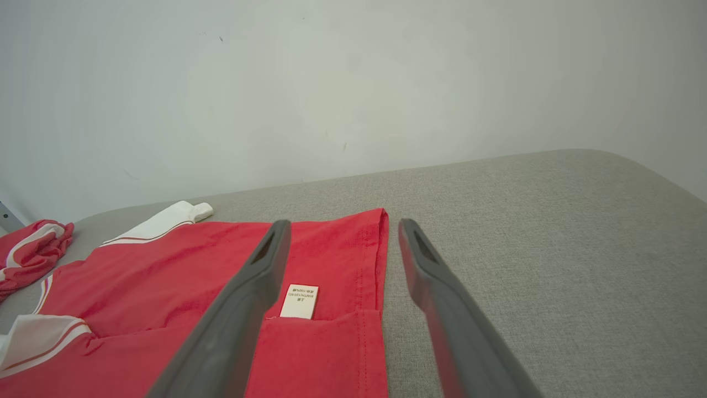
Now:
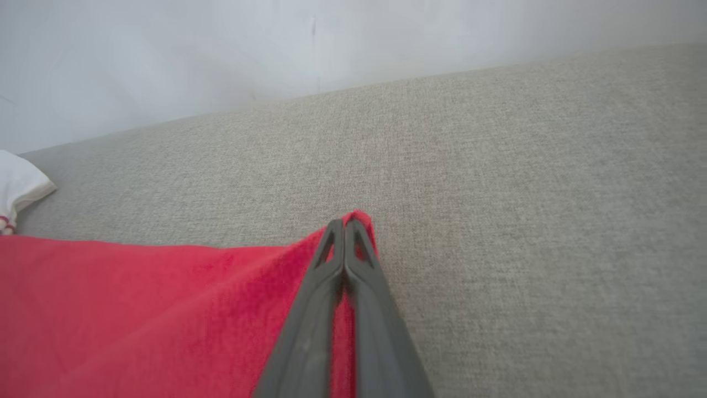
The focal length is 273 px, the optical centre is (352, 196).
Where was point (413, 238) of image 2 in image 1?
[396, 216]
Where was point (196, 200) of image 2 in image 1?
[301, 211]
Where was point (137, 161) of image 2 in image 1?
[258, 201]
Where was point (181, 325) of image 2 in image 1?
[314, 237]
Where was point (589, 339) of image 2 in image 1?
[451, 234]
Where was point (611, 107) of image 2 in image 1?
[478, 177]
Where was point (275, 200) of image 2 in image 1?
[339, 209]
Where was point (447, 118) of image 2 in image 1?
[412, 182]
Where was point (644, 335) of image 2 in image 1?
[468, 233]
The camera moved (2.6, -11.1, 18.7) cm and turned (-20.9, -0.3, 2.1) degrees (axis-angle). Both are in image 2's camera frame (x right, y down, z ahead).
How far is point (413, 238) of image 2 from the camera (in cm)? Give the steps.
Match in image 1: (396, 216)
Lens distortion: small
Corrected for the turn = (396, 216) rotated by (20.9, 0.3, -2.1) degrees = (398, 112)
Parallax in y = 112 - 238 = -126 px
Pixels from centre = 112 - 196 = -84 px
Depth = (focal length * move down - pixels from centre * move ahead) / parallax = (273 * (-11.1) - (-84) * 18.7) / (-126) = (-3030.3 - (-1570.8)) / (-126) = -1459.5 / (-126) = 11.6 cm
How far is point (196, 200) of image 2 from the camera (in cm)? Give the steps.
Match in image 1: (301, 211)
Lens distortion: small
Corrected for the turn = (301, 211) rotated by (20.9, 0.3, -2.1) degrees = (299, 111)
Parallax in x = 299 - 196 = 103 px
Pixels from centre = 299 - 352 = -53 px
Depth = (focal length * move right - pixels from centre * move ahead) / parallax = (273 * 2.6 - (-53) * 18.7) / 103 = (709.8 - (-991.1)) / 103 = 1700.9 / 103 = 16.5 cm
